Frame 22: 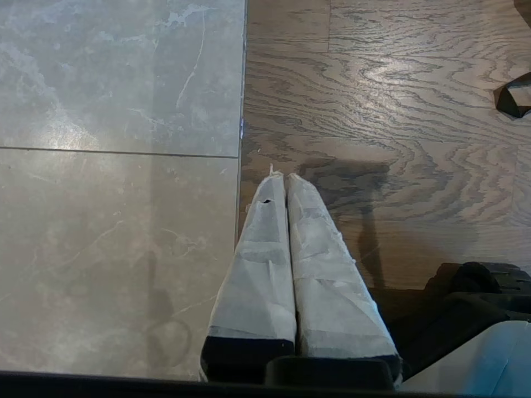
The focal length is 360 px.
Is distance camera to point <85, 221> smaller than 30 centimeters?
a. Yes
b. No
b. No

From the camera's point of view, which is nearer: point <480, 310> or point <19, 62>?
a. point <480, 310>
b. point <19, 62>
a. point <480, 310>

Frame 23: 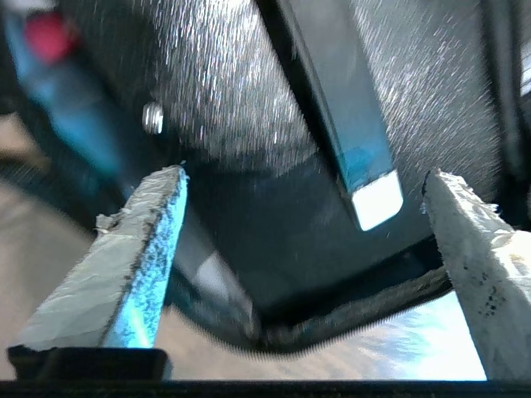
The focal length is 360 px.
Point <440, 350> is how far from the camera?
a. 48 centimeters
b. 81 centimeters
a. 48 centimeters

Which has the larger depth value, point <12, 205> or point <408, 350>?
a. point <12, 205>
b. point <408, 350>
b. point <408, 350>

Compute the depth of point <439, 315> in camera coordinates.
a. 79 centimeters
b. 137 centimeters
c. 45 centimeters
c. 45 centimeters

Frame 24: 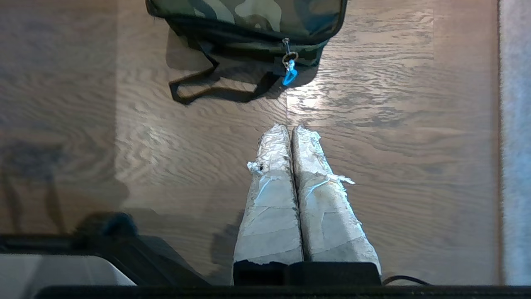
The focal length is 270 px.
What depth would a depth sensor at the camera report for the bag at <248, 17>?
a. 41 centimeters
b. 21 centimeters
a. 41 centimeters

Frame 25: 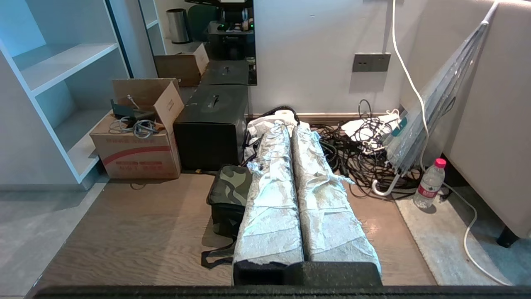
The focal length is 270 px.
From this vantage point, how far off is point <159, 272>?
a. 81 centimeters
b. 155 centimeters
a. 81 centimeters

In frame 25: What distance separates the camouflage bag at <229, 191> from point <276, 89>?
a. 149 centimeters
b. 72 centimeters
b. 72 centimeters

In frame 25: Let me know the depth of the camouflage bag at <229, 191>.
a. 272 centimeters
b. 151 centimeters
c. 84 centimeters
c. 84 centimeters

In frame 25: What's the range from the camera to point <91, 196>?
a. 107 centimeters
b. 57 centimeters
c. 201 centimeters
a. 107 centimeters

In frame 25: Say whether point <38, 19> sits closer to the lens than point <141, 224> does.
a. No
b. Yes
a. No

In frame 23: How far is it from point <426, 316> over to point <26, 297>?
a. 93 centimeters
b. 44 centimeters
b. 44 centimeters

